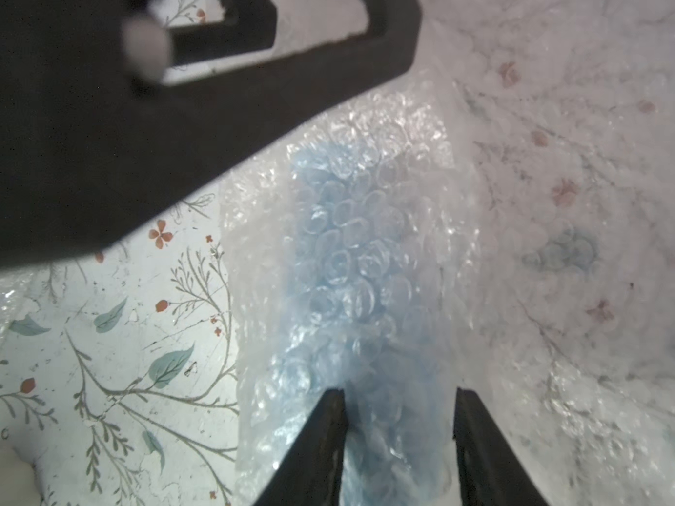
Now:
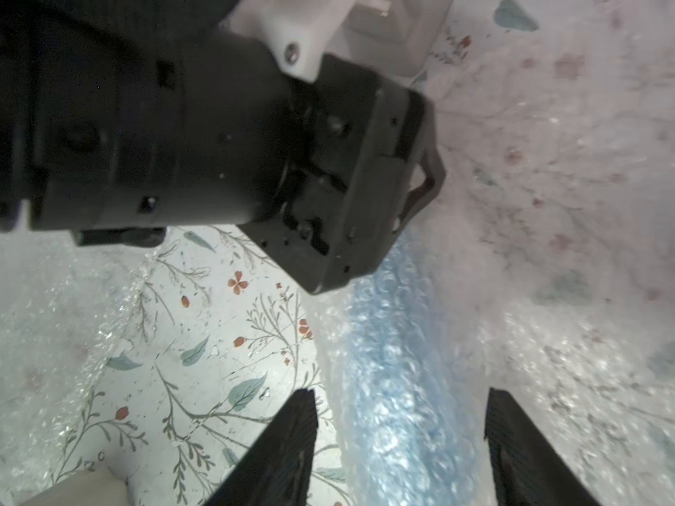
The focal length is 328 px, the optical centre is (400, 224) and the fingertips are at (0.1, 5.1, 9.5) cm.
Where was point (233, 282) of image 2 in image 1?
[154, 233]
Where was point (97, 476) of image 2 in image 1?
[1, 457]
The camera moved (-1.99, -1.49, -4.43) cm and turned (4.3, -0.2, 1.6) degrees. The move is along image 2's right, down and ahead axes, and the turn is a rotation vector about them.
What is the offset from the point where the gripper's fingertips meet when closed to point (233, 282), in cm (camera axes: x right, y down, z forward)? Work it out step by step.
In image 1: (154, 233)
Lens distortion: small
Corrected for the turn = (154, 233) rotated by (-4.3, 0.2, -1.6) degrees = (155, 265)
Disparity in x = 155 - 233 = -78 px
Pixels from centre = 155 - 400 = -245 px
Depth = (focal length * move right - pixels from centre * move ahead) / disparity = (328 * (-1.99) - (-245) * (-4.43)) / (-78) = (-652.72 - 1085.35) / (-78) = -1738.07 / (-78) = 22.3 cm
Right of the camera: about -11.5 cm
Down from the camera: about 3.7 cm
From the fingertips = (right, down, depth) - fingertips = (-11.5, 3.7, 22.3) - (0.1, 5.1, 9.5) = (-11.6, -1.4, 12.8) cm
Between the fingers? no
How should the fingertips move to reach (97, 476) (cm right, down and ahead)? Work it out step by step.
In image 1: (1, 457)
Lens distortion: small
Corrected for the turn = (1, 457) rotated by (-4.3, 0.2, -1.6) degrees = (-13, 507)
Disparity in x = -13 - 97 = -110 px
Pixels from centre = -13 - 400 = -413 px
Depth = (focal length * move right - pixels from centre * move ahead) / disparity = (328 * (-1.99) - (-413) * (-4.43)) / (-110) = (-652.72 - 1829.59) / (-110) = -2482.31 / (-110) = 22.6 cm
Right of the camera: about -21.0 cm
Down from the camera: about 16.3 cm
From the fingertips = (right, down, depth) - fingertips = (-21.0, 16.3, 22.6) - (0.1, 5.1, 9.5) = (-21.1, 11.2, 13.1) cm
Between the fingers? no
